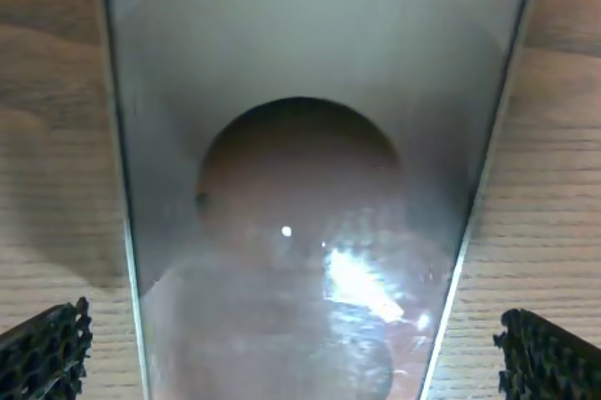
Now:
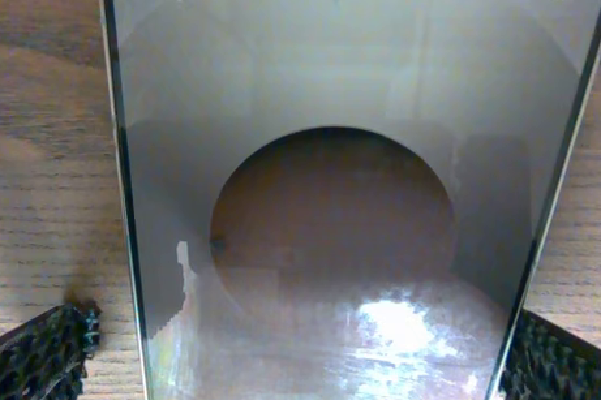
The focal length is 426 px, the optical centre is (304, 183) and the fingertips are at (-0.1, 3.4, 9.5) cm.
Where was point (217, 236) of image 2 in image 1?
[201, 194]
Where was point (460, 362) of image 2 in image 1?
[413, 303]
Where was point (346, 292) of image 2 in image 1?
[314, 242]
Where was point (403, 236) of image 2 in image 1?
[364, 192]
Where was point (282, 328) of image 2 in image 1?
[260, 276]
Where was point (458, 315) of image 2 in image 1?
[410, 262]
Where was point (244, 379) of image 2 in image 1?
[230, 322]
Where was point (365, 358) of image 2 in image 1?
[332, 302]
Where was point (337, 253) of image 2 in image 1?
[307, 208]
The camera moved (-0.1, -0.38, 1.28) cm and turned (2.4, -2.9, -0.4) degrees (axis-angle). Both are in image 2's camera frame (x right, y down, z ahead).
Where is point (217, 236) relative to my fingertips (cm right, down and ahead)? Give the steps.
Same point in image 1: (201, 194)
Lens distortion: small
With the camera's turn undone = (201, 194) rotated by (-2.4, 2.9, 0.4) degrees = (223, 211)
Disparity in y = 211 - 236 = -25 px
Pixels from centre = 211 - 183 = 28 px
Depth = (focal length · move down - pixels from centre · move ahead) / disparity = (426 · (-0.38) - 28 · 1.28) / (-25) = (-161.88 - 35.84) / (-25) = -197.72 / (-25) = 7.9 cm
Right of the camera = (x - centre x) · depth / focal length = (217 - 304) · 7.9 / 426 = -1.6 cm
Down from the camera = (y - centre y) · depth / focal length = (236 - 183) · 7.9 / 426 = 1.0 cm
From the fingertips = (right, down, depth) - fingertips = (-1.6, 1.0, 7.9) - (-0.1, 3.4, 9.5) = (-1.5, -2.4, -1.6) cm
If I closed now, would that point be between the fingertips? no
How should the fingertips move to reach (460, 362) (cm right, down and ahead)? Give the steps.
Same point in image 1: (413, 303)
Lens distortion: small
With the camera's turn undone = (413, 303) rotated by (-2.4, 2.9, 0.4) degrees = (437, 325)
Disparity in y = 325 - 362 = -37 px
Pixels from centre = 325 - 183 = 142 px
Depth = (focal length · move down - pixels from centre · move ahead) / disparity = (426 · (-0.38) - 142 · 1.28) / (-37) = (-161.88 - 181.76) / (-37) = -343.64 / (-37) = 9.3 cm
Right of the camera = (x - centre x) · depth / focal length = (460 - 304) · 9.3 / 426 = 3.4 cm
Down from the camera = (y - centre y) · depth / focal length = (362 - 183) · 9.3 / 426 = 3.9 cm
From the fingertips = (right, down, depth) - fingertips = (3.4, 3.9, 9.3) - (-0.1, 3.4, 9.5) = (3.5, 0.5, -0.2) cm
If I closed now, would that point be between the fingertips? maybe
